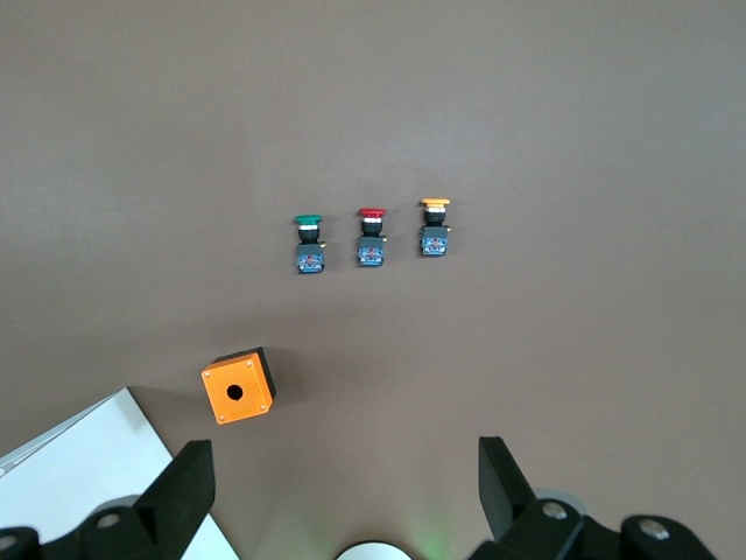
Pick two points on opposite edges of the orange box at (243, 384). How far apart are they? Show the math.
Physical size ≈ 8.7 cm
Opposite edges: (209, 396), (271, 376)
Size in the image = √((271 − 209)² + (396 − 376)²) = 65 px
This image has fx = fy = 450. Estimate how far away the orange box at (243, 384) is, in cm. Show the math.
Depth = focal length × physical size / size in the image = 450 × 8.7 / 65 = 60.2 cm
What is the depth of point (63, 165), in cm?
62.2
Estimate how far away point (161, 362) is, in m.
0.664
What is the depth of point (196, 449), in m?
0.139
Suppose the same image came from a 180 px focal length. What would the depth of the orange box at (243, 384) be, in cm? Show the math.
Depth = focal length × physical size / size in the image = 180 × 8.7 / 65 = 24.1 cm
